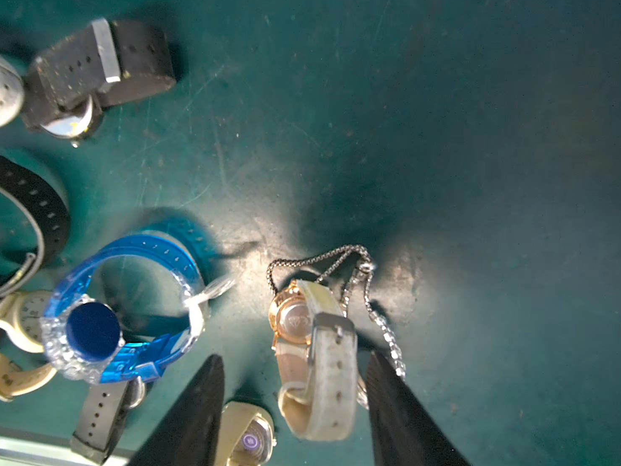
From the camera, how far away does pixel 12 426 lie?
197 millimetres

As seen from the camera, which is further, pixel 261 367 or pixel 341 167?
pixel 261 367

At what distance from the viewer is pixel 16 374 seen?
16.9 cm

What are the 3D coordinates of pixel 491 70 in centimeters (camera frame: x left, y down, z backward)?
(-7.2, -6.1, -11.8)

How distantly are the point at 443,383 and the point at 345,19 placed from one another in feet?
0.551

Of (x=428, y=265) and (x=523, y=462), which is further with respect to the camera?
(x=523, y=462)

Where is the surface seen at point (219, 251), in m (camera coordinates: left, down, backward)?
(0.048, 0.009, -0.147)

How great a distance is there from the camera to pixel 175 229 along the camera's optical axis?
5.76 inches

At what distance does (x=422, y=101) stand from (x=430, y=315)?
0.093 metres

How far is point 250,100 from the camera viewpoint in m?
0.127

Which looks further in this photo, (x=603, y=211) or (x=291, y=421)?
(x=603, y=211)

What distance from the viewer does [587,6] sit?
111 millimetres

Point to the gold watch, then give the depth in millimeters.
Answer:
[247,437], 165 millimeters

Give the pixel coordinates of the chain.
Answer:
[322, 258]

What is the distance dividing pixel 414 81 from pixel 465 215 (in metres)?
0.059

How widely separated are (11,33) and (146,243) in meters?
0.125

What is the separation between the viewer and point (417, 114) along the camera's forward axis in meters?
0.124

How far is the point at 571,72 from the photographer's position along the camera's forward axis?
0.381 feet

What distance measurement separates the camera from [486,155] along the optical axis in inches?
4.96
